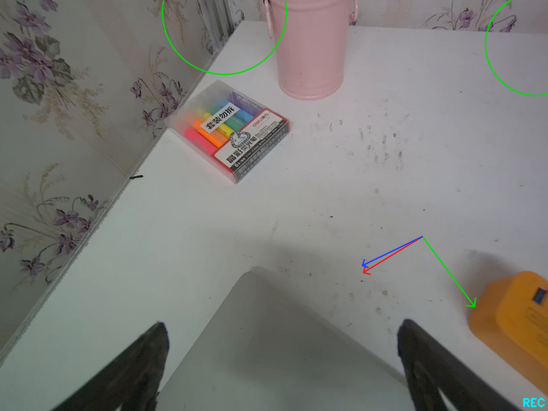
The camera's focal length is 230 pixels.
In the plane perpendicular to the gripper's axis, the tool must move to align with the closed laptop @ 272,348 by 1.1 cm left and 8.8 cm down.
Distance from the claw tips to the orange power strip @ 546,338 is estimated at 16.7 cm.
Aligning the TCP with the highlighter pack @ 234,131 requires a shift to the left.
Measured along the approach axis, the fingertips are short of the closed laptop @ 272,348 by 5.0 cm.
